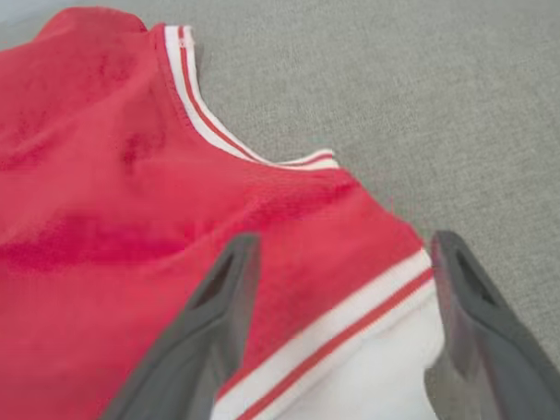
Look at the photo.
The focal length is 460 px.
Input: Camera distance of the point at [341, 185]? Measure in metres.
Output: 0.173 metres
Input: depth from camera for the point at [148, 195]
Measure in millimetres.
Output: 197 millimetres
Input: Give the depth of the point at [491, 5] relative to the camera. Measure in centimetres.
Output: 23.1 centimetres
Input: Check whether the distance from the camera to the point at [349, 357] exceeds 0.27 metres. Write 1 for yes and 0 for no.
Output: 0
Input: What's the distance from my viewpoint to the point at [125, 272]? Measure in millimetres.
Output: 189 millimetres
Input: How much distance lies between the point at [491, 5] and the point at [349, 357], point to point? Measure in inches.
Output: 8.1 inches
